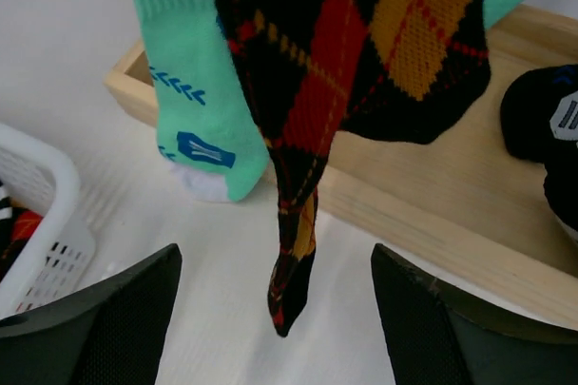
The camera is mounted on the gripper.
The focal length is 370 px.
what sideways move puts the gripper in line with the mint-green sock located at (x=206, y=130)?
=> 5 centimeters to the left
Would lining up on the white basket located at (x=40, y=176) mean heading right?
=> No
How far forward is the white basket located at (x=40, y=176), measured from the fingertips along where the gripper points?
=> 10 centimeters
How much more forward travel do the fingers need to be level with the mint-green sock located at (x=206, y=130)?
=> 12 centimeters
